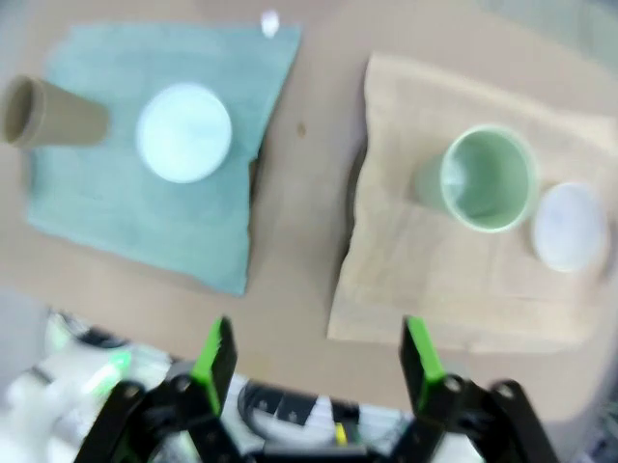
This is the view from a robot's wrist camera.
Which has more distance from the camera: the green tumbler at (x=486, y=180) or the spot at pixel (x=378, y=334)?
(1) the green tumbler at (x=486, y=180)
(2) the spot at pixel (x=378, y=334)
(2) the spot at pixel (x=378, y=334)
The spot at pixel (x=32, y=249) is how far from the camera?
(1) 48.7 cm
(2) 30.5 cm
(1) 48.7 cm
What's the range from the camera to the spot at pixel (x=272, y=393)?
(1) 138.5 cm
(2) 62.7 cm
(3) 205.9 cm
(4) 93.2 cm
(2) 62.7 cm
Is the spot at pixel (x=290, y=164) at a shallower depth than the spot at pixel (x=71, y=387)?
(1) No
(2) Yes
(2) Yes
